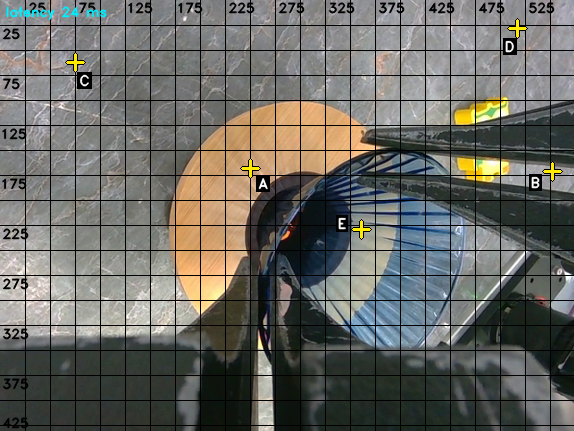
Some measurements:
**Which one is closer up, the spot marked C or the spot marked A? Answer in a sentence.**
The spot marked A is nearer the lens.

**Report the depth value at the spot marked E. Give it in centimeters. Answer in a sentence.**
The spot marked E sits about 19.3cm away.

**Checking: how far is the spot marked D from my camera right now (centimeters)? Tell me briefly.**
Roughly 37.1cm from the viewpoint.

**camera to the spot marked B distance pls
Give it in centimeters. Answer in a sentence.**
That's 43.3cm.

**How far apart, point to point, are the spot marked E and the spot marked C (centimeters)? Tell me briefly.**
roughly 18.1cm

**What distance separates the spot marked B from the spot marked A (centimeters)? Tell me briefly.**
Approximately 40.4cm.

